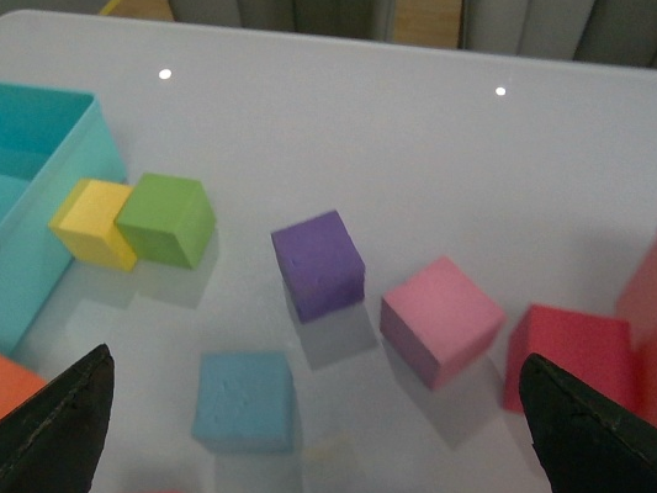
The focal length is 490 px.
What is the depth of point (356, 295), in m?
0.406
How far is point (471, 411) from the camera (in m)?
0.362
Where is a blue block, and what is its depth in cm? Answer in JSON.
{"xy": [244, 402], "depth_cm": 32.9}
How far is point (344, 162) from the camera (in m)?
0.516
